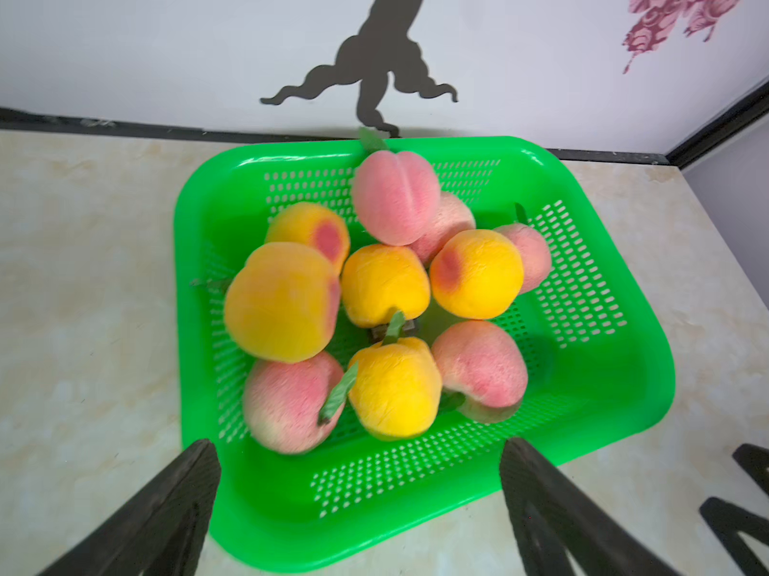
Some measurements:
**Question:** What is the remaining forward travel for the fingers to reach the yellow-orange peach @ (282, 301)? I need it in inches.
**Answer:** 3.8 in

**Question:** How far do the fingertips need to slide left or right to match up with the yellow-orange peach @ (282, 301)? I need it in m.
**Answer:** 0.041 m to the left

